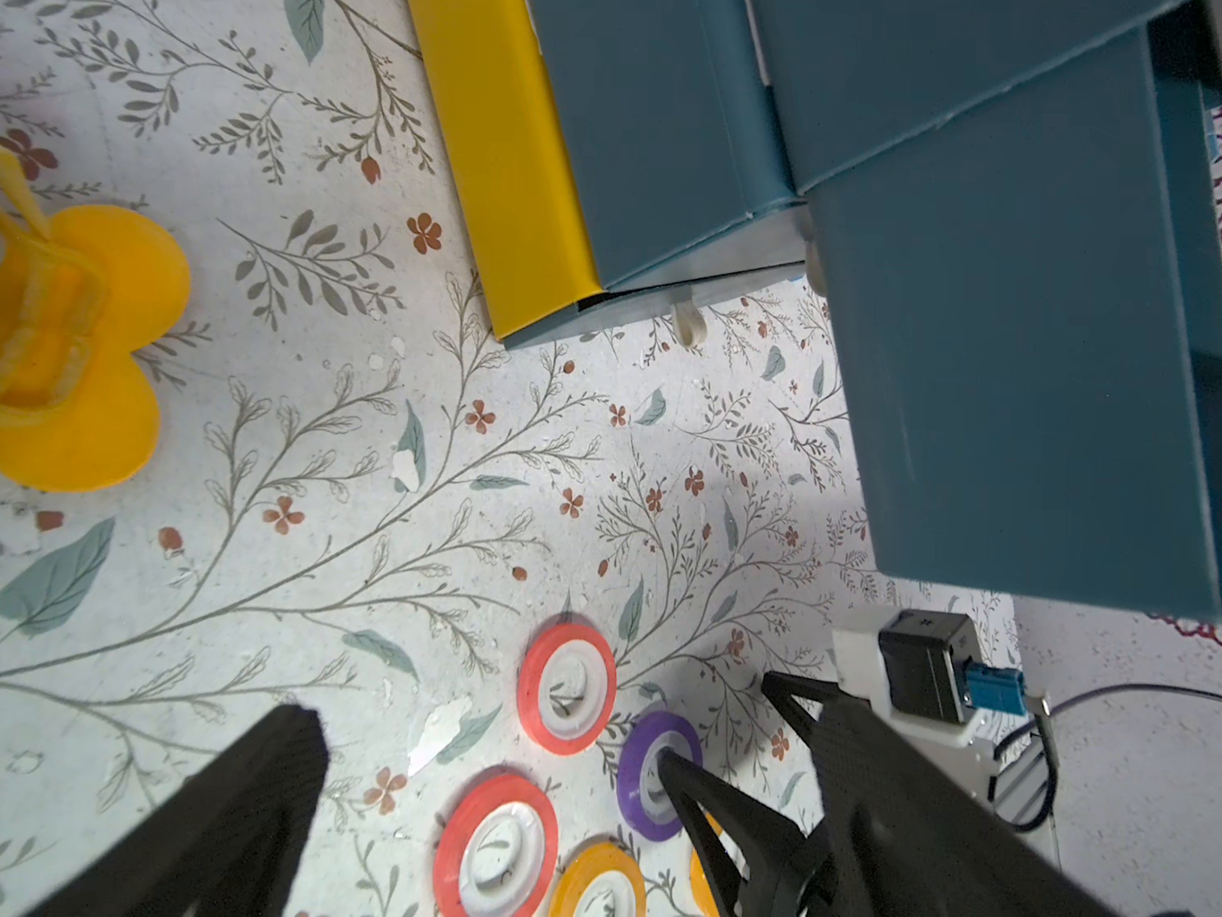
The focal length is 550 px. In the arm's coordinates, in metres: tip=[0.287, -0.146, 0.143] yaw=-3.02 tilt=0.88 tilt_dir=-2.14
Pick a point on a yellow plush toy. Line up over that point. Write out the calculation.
Yellow plush toy: at (64, 341)
Where the gripper would land: (357, 620)
Gap right in the image ≈ -0.088 m
Gap up in the image ≈ 0.082 m
Image right, in the arm's axes = (cos(yaw), sin(yaw)) = (cos(-3.02), sin(-3.02)) = (-0.993, -0.121)
Image up, in the arm's axes = (-sin(yaw), cos(yaw)) = (0.121, -0.993)
Move = gap right × image right + gap up × image up = -0.088 × (-0.993, -0.121) + 0.082 × (0.121, -0.993) = (0.097, -0.071) m
Target = tip + move = (0.287, -0.146) + (0.097, -0.071) = (0.384, -0.217) m
Distance to move = √(0.097² + (-0.071)²) = 0.120 m
Lined up before the move (within 0.02 m)? 0.120 ≥ 0.02, so no
